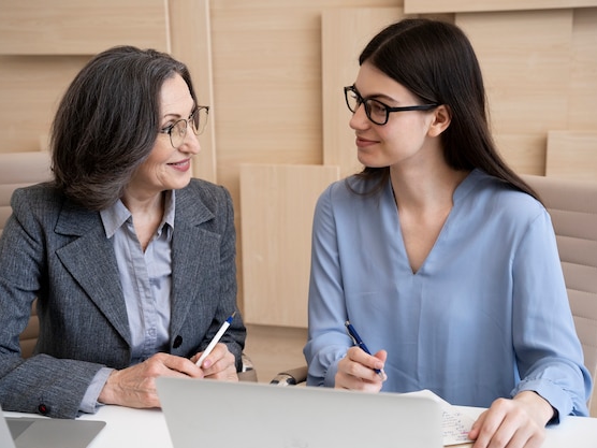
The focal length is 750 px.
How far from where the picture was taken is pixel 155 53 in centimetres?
185

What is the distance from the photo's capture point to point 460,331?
1.73 meters

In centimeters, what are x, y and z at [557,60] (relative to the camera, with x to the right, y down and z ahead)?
(93, -59, 271)

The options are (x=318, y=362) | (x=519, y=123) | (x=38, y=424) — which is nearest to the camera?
(x=38, y=424)

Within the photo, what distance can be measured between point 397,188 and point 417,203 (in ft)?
0.20

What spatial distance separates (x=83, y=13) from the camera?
3.21m

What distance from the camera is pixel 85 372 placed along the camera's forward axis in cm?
158

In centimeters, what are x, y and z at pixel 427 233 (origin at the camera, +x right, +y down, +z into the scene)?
(31, 2, 179)

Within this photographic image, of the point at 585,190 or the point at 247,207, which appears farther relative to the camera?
the point at 247,207

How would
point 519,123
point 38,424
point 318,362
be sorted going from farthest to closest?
1. point 519,123
2. point 318,362
3. point 38,424

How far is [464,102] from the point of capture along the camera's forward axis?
1694mm

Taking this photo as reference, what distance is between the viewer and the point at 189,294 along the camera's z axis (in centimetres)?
185

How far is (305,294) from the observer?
3170 millimetres

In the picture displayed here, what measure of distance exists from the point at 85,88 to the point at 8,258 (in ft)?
1.41

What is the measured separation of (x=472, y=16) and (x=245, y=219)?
1.22 metres

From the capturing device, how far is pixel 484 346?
5.70ft

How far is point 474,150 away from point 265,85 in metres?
1.56

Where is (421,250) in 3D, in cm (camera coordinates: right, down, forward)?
(29, 6, 179)

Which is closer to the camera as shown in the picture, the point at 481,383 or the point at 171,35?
the point at 481,383

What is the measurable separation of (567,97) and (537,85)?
11cm

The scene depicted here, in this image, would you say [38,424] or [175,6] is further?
[175,6]

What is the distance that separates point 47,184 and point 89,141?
0.21 metres

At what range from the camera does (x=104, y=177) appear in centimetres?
174
